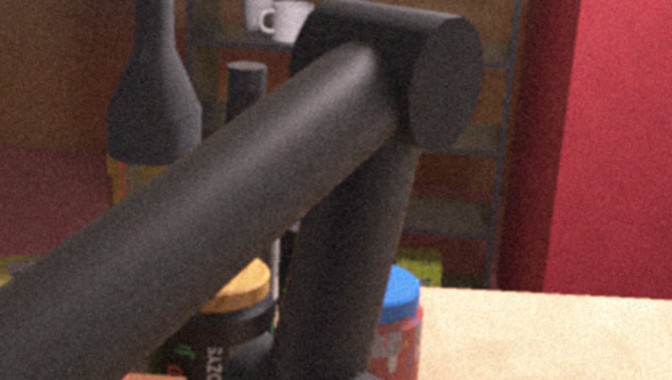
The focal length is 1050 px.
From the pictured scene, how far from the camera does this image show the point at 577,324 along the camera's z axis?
94.5 cm

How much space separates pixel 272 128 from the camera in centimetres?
43.7

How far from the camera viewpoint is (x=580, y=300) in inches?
39.22

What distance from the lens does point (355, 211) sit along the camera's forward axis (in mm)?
518

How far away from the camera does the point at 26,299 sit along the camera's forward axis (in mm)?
338

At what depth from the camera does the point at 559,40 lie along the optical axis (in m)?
2.057

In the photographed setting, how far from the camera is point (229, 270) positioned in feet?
1.316

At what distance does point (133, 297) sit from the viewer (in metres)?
0.357
